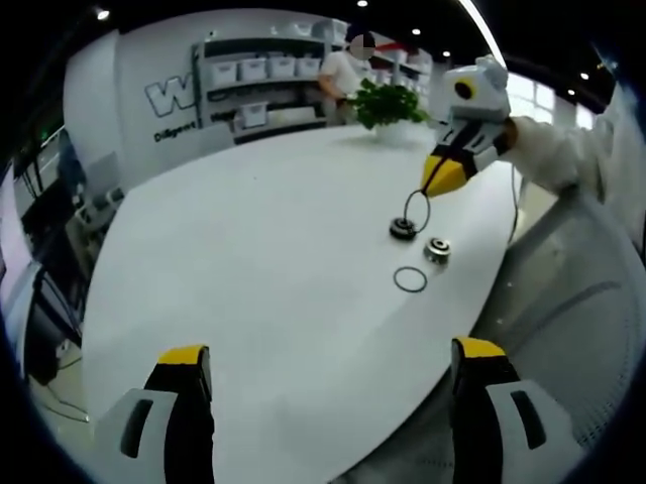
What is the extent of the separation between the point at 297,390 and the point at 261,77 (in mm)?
2443

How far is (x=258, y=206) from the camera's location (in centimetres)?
41.6

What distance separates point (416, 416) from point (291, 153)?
806 mm

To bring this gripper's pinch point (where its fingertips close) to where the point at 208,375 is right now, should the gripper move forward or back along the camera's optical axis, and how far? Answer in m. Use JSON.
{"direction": "back", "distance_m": 0.033}

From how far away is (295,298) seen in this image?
238 mm

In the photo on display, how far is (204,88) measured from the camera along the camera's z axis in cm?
130.5

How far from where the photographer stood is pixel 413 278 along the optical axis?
257mm

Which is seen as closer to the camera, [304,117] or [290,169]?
[290,169]

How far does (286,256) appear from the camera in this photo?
0.295 meters

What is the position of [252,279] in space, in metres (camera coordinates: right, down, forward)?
(-0.096, 0.042, 0.261)

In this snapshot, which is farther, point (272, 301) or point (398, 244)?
point (398, 244)

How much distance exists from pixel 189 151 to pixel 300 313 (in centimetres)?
115.9

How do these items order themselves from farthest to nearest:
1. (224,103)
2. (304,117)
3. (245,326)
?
(304,117) > (224,103) > (245,326)

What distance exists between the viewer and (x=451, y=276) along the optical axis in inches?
10.08

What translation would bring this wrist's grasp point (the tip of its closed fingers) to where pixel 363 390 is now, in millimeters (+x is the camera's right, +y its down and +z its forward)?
(28, 67, 41)

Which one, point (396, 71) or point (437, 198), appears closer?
point (437, 198)

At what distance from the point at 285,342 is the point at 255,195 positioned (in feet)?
1.174

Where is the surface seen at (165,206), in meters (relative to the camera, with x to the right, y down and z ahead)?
(-0.448, -0.113, 0.460)

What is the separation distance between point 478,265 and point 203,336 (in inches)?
15.04

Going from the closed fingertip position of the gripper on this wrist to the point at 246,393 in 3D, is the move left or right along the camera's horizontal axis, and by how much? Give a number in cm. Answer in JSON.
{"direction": "left", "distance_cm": 7.6}

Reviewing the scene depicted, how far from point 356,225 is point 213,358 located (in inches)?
11.19

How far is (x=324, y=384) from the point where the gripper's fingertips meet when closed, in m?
0.079

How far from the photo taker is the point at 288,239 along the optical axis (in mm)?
325

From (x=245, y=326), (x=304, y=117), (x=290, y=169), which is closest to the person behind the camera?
(x=245, y=326)

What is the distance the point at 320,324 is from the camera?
0.697ft

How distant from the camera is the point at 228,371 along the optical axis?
0.166 m

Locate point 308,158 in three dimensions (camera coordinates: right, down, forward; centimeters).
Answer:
(-6.4, -29.4, 67.0)
